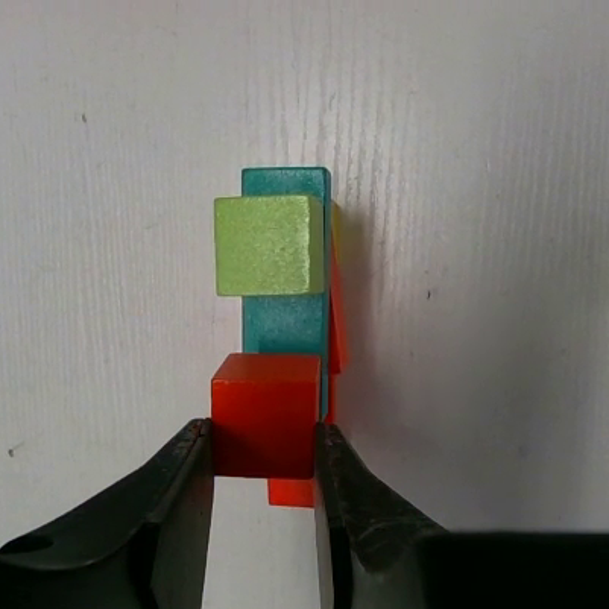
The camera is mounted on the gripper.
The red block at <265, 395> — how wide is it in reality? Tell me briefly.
To fit around the red block at <265, 395>, the fingers should spread 2.6 cm.

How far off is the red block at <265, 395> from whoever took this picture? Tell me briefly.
The red block at <265, 395> appears at a camera distance of 14.3 cm.

